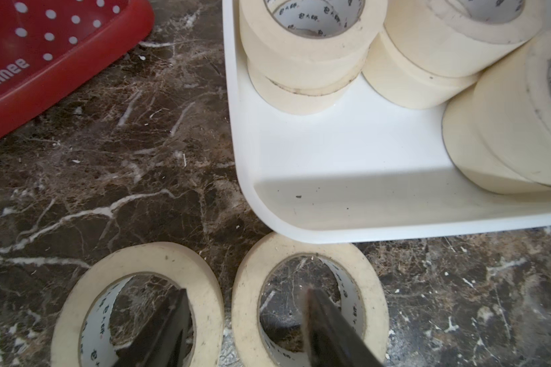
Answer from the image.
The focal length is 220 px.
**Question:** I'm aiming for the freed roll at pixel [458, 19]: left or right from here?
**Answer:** Right.

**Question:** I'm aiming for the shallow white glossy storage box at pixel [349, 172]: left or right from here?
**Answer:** Right.

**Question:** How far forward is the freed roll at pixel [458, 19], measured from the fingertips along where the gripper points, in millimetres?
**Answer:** 141 mm.

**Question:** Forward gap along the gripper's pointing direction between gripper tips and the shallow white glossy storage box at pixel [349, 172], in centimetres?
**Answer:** 13.6 cm.

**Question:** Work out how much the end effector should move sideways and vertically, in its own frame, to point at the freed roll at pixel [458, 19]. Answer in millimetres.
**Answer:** Right: 163 mm, then up: 110 mm.

